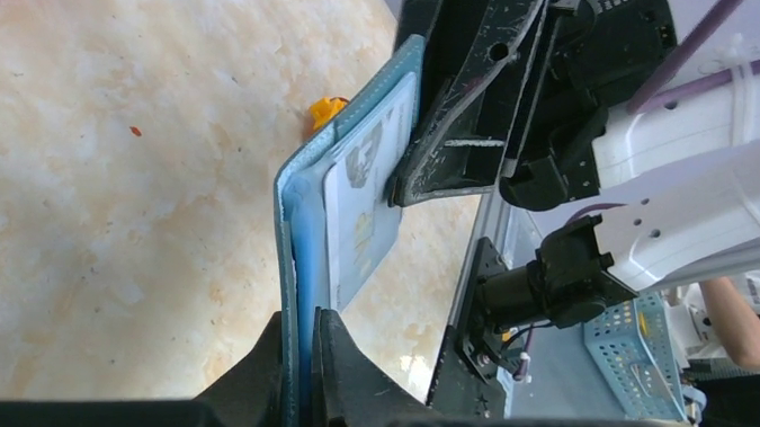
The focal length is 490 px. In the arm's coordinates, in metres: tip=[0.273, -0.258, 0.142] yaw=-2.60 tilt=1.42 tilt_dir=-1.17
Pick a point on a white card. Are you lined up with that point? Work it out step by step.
White card: pixel (367, 151)
Spot straight below the gripper: (121, 392)
Offset right in the picture ≈ 0.005 m
Offset up in the picture ≈ 0.055 m
Picture right, in the arm's axes = (cos(yaw), sin(yaw)) = (cos(-2.60), sin(-2.60)) = (-0.857, -0.516)
Picture up, in the arm's axes = (-sin(yaw), cos(yaw)) = (0.516, -0.857)
Move = offset right × picture right + offset up × picture up = 0.005 × (-0.857, -0.516) + 0.055 × (0.516, -0.857) = (0.024, -0.050) m
Goal = tip + move = (0.273, -0.258) + (0.024, -0.050) = (0.297, -0.308) m
Distance to move = √(0.024² + (-0.050)²) = 0.055 m
Lined up (within 0.02 m)? 0.055 ≥ 0.02, so no
